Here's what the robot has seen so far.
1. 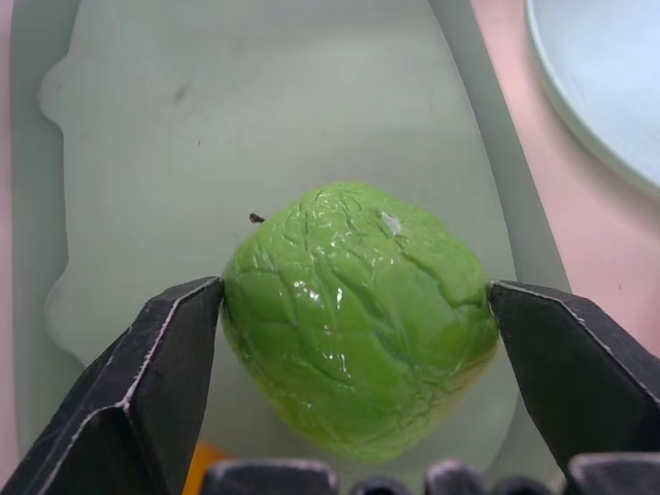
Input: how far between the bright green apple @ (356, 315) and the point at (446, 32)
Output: About 15.7 centimeters, straight-line.
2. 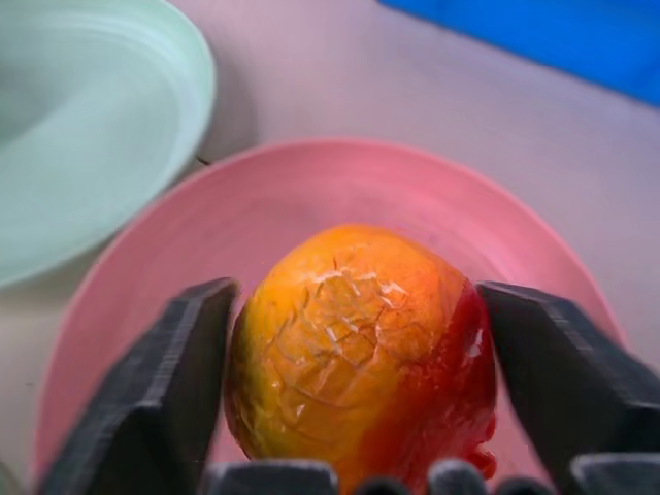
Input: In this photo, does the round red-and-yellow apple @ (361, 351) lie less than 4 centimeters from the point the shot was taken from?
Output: no
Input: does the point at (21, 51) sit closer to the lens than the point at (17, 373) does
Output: no
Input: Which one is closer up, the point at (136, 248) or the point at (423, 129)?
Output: The point at (136, 248) is closest.
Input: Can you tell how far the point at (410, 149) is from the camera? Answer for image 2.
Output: About 17.7 centimeters.
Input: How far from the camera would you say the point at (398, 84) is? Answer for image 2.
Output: Somewhere near 23.6 centimeters.
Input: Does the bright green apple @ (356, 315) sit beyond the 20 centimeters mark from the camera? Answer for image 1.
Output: no
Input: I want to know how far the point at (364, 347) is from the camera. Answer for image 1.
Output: 7.9 centimeters or so.
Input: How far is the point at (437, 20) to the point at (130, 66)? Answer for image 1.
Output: That's roughly 13.8 centimeters.
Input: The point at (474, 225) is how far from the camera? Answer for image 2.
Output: Close to 17.2 centimeters.
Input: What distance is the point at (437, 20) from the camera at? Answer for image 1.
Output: 18.4 centimeters or so.
